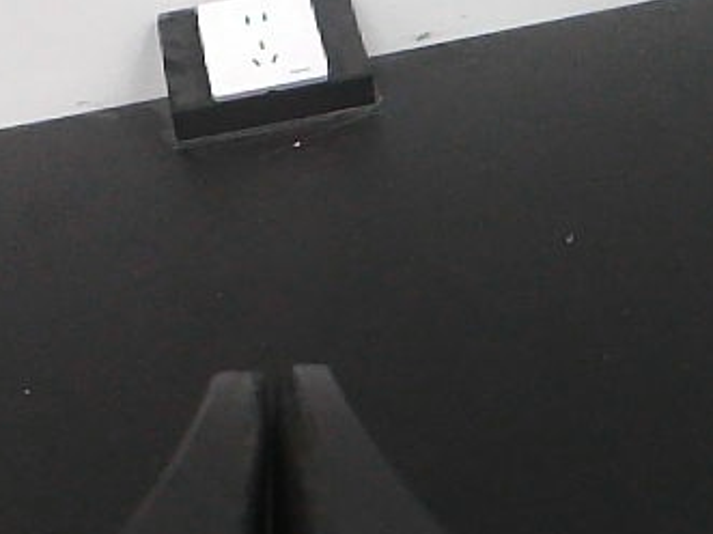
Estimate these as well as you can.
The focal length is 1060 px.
Between point x=630, y=29 and point x=520, y=444, which is nearer the lens?
point x=520, y=444
is point x=595, y=306 behind point x=427, y=100 depth-wise
no
Distance from camera: which is greater, point x=11, y=130 or point x=705, y=492?
point x=11, y=130
Where along the depth axis is point x=104, y=233, counting from the camera? Roughly is fine.
approx. 64 cm
How far does point x=104, y=233 sit from point x=520, y=444? Roughly is fine.
approx. 31 cm
